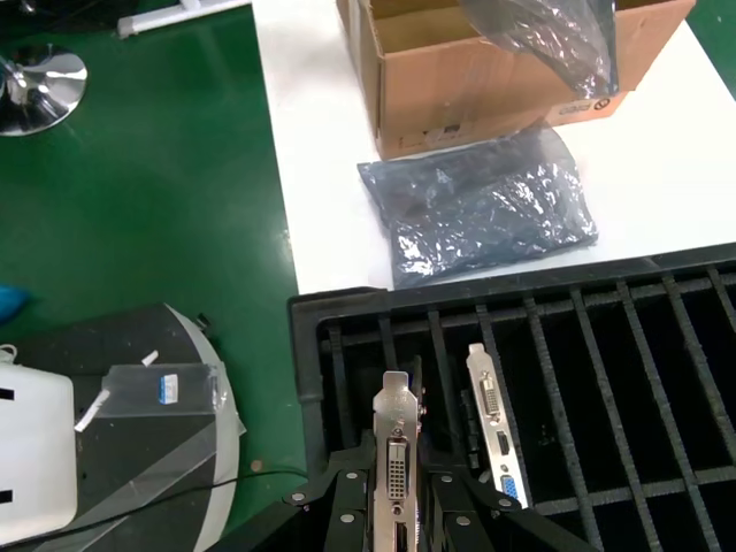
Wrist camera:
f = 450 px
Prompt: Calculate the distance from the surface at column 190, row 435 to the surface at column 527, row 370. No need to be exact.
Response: 72 cm.

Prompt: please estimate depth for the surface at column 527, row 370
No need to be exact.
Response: 38 cm.

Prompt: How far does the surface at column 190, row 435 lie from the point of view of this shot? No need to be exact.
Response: 86 cm.

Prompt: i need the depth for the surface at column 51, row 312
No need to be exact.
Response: 121 cm.

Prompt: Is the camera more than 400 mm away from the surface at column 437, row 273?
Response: Yes.

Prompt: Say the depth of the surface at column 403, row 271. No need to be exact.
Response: 47 cm.

